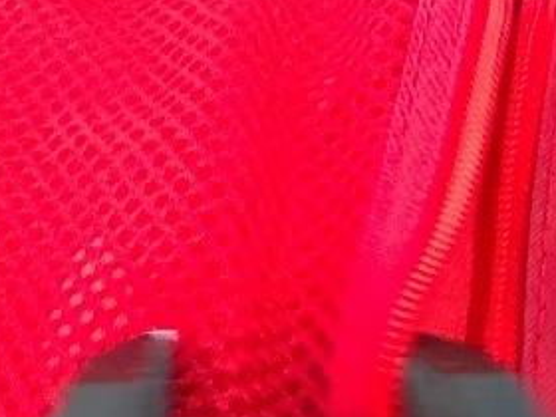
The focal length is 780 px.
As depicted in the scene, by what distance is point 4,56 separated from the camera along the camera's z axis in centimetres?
13.6

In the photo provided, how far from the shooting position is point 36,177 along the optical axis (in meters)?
0.122

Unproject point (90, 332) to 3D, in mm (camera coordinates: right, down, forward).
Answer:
(-26, 17, 105)

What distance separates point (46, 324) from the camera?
0.107 m

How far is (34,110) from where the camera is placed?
5.15 inches

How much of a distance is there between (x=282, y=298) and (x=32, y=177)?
0.156 ft

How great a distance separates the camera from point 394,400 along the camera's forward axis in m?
0.092

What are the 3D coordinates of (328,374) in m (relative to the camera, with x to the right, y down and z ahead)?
(0.006, 0.021, 0.096)

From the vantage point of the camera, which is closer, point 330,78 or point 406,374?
point 406,374

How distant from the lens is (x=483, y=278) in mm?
106

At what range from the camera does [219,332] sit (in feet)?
0.330

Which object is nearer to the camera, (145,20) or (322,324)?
(322,324)

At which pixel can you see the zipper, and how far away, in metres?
[404, 302], 0.102 metres

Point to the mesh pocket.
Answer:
(60, 199)

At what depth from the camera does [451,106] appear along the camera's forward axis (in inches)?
4.68

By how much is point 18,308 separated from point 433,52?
2.89 inches

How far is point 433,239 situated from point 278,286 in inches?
0.85

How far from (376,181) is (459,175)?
0.037 feet
